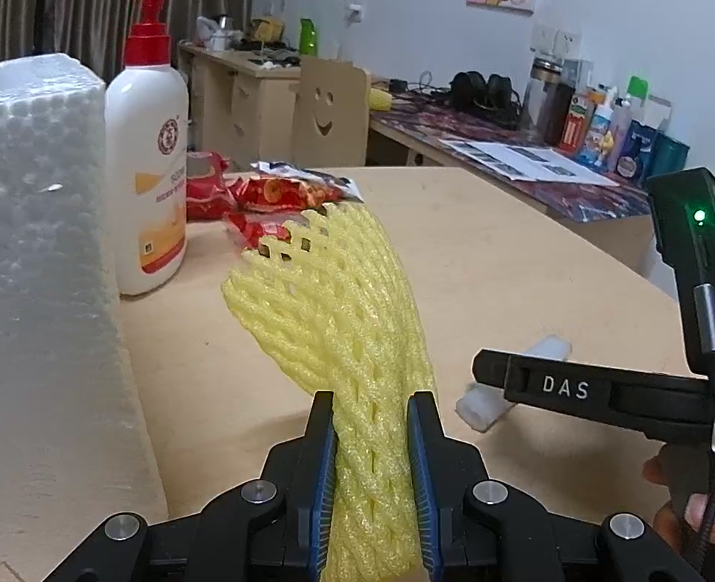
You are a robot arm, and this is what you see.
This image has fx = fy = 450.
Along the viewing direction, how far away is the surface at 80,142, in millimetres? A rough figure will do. Maybe 68 millimetres.
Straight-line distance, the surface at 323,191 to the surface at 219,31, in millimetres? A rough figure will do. Best guess: 2495 millimetres.
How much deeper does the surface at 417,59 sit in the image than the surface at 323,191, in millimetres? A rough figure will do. Estimated 1146 millimetres.
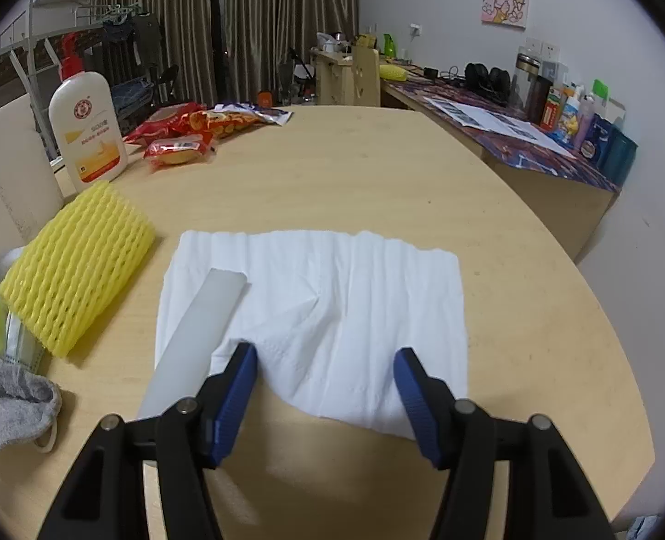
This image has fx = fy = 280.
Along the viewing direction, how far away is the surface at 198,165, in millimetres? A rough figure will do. Maybe 255 millimetres.
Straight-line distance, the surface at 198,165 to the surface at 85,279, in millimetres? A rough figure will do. Best guess: 180 millimetres.
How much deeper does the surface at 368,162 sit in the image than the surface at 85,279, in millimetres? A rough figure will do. Estimated 150 millimetres.
